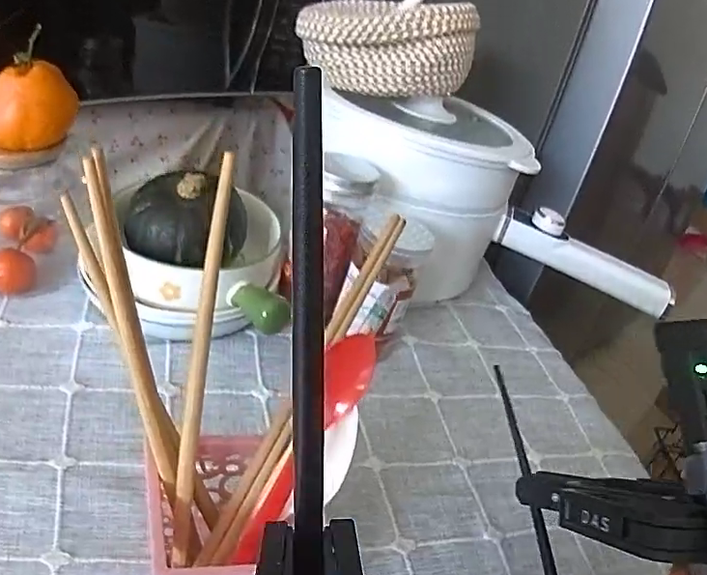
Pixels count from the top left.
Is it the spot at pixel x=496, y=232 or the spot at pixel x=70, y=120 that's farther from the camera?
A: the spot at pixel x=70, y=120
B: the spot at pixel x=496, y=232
B: the spot at pixel x=496, y=232
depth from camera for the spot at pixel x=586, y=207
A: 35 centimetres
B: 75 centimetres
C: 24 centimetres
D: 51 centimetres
B: 75 centimetres
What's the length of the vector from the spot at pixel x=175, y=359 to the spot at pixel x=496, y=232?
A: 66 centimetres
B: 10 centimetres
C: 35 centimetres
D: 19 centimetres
C: 35 centimetres
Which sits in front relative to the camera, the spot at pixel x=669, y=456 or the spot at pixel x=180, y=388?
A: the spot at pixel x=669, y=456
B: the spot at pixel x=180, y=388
B: the spot at pixel x=180, y=388
